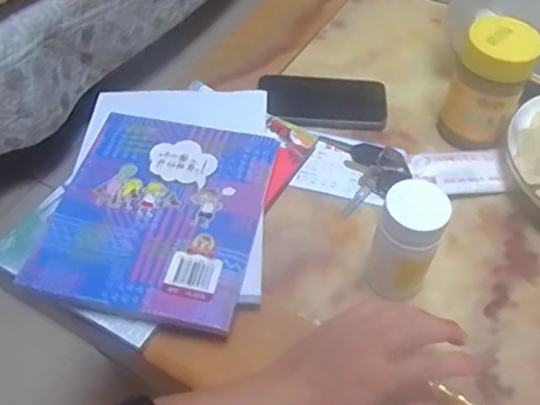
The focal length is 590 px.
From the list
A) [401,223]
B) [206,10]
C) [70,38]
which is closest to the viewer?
[401,223]

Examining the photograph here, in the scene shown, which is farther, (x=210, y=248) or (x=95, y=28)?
(x=95, y=28)

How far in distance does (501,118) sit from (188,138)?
0.318 meters

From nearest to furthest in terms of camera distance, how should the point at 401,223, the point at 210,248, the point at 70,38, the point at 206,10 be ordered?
the point at 401,223 → the point at 210,248 → the point at 70,38 → the point at 206,10

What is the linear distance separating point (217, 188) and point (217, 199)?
0.017 metres

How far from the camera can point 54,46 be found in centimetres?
103.2

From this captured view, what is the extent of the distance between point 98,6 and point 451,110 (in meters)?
0.738

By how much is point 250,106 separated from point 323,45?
16.9 centimetres

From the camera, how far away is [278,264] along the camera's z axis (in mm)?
524

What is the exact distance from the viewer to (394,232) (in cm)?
45.0

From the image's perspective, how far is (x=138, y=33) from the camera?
47.57 inches

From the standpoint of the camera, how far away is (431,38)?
2.460 ft

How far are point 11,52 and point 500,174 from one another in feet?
2.525

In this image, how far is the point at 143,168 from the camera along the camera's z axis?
553 mm

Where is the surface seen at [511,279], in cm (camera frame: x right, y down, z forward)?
(22.0, 7.0, 52.5)

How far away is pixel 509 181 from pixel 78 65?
2.697 ft

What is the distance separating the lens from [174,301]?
47.6 cm

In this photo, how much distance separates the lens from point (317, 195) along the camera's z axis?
579 millimetres

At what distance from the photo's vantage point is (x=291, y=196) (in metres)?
0.576

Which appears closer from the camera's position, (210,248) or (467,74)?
(210,248)

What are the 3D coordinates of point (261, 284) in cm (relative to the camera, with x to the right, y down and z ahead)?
(-0.7, 7.1, 50.4)

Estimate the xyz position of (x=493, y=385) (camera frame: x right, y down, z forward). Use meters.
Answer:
(0.180, 0.147, 0.463)
